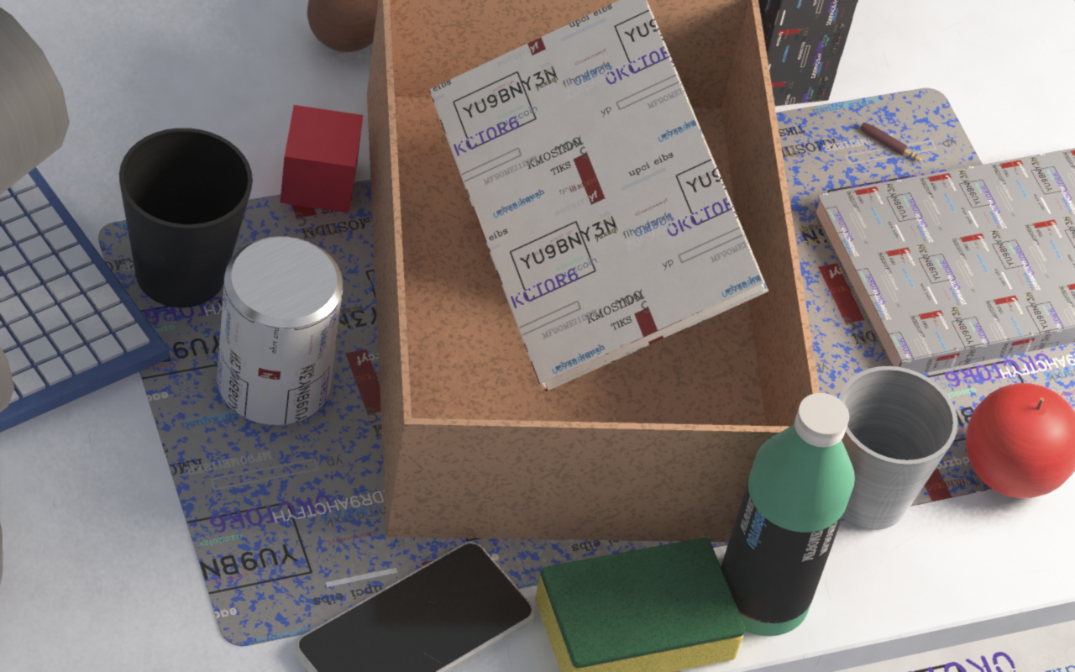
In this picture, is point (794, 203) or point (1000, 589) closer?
point (1000, 589)

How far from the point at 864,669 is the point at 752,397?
75.4 cm

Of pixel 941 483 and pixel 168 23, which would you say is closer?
pixel 941 483

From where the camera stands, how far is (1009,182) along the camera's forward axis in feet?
7.023

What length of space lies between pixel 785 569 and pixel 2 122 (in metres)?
0.605

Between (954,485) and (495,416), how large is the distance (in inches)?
12.09

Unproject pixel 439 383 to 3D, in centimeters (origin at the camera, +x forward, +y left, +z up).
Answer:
(198.5, 6.4, -3.1)

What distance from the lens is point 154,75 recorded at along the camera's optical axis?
6.978 feet

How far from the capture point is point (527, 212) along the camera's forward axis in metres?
1.932

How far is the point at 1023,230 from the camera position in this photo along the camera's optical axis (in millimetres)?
2114

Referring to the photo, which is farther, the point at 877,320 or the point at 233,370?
the point at 877,320

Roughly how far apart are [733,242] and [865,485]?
0.585 ft

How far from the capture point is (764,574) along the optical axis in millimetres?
1849

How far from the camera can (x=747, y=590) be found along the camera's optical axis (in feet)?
6.133

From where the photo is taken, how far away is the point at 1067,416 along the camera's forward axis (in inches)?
76.97

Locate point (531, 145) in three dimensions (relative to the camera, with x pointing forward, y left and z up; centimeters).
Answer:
(194.7, 0.4, 12.3)

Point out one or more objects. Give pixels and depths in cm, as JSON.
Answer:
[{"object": "book", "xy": [595, 192], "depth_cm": 192.3}, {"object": "sponge", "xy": [641, 611], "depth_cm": 185.7}]

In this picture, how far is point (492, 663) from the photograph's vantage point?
6.104 feet
